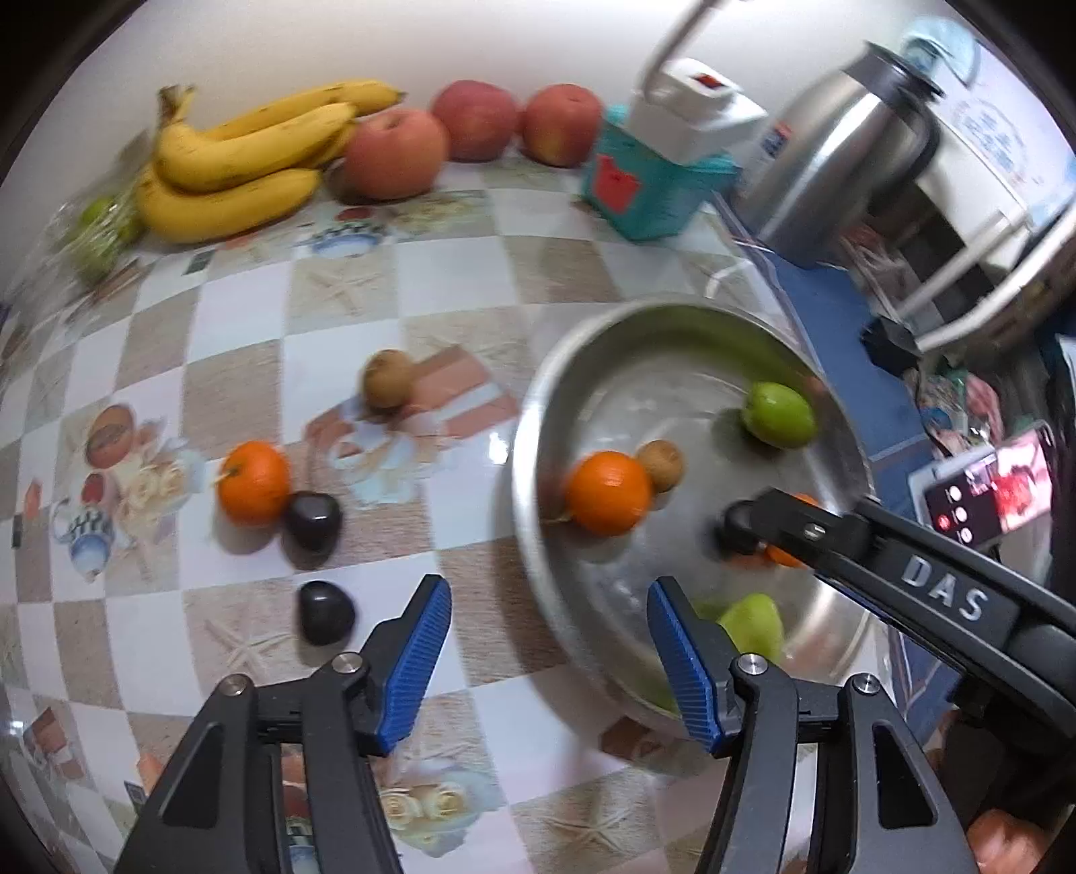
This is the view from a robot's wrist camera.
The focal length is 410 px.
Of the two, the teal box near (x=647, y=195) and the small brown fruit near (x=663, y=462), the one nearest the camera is the small brown fruit.
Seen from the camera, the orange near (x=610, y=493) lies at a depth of 16.4cm.
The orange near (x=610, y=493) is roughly 3.6cm across.
